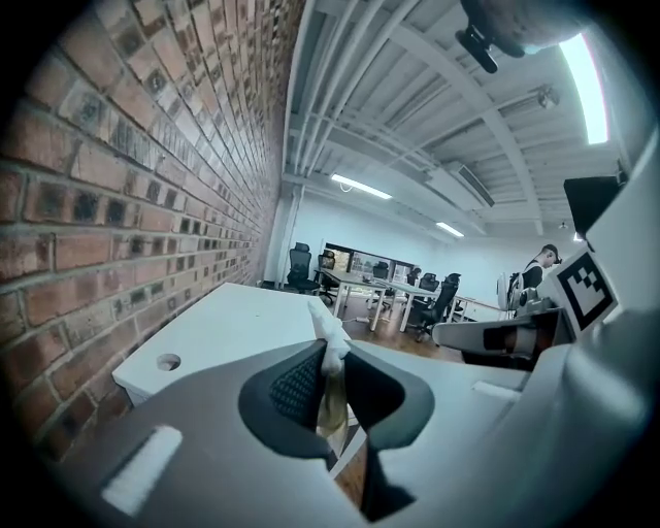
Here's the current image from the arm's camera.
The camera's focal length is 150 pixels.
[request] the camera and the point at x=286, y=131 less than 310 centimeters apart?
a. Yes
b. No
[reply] a
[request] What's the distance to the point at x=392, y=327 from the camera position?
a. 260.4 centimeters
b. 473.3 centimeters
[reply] a
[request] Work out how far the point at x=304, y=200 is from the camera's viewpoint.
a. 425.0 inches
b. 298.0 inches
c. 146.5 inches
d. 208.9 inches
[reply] c
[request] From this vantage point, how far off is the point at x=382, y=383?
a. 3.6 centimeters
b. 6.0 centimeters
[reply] b
